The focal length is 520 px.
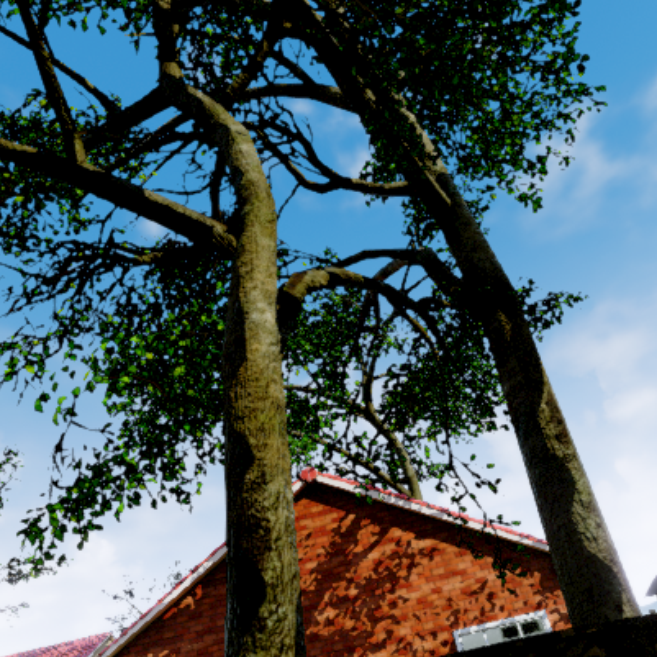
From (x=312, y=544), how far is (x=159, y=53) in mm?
10479

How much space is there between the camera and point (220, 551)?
40.9ft

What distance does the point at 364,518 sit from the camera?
1253cm

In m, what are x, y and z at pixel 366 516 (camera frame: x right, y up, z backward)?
(0.94, -4.57, -12.54)

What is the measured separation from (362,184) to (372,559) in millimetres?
8440

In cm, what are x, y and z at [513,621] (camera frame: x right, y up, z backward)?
(395, -623, -1077)

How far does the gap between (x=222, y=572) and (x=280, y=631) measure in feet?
36.4

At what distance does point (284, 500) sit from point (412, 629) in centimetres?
1006

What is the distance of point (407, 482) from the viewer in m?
35.8

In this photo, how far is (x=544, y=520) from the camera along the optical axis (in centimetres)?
729

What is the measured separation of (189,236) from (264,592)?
294 centimetres

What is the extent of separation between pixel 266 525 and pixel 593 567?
5743 mm

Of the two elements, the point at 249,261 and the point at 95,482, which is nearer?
the point at 249,261

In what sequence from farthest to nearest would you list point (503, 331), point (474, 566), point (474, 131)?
point (474, 131), point (474, 566), point (503, 331)

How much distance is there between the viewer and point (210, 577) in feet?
40.9

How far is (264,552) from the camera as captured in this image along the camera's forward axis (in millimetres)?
2717

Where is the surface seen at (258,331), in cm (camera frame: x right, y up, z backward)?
(-46, -2, -353)

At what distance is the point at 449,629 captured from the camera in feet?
35.9

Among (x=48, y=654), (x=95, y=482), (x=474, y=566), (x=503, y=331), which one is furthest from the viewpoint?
(x=48, y=654)

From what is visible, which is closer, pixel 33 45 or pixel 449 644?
pixel 33 45

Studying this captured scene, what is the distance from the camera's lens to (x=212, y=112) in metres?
5.45

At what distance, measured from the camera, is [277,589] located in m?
2.62

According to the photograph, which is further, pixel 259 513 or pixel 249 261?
pixel 249 261
